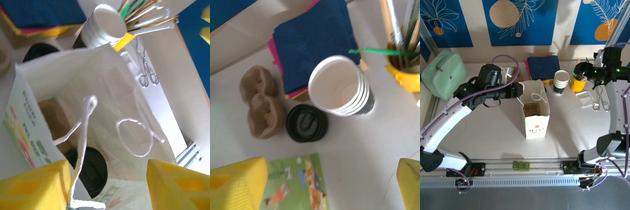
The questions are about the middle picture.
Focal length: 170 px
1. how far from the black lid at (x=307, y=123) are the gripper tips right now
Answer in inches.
I'd put it at 12.5 in.
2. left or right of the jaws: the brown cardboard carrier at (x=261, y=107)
My answer: left.
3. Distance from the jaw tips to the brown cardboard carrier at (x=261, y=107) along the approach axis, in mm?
352 mm.
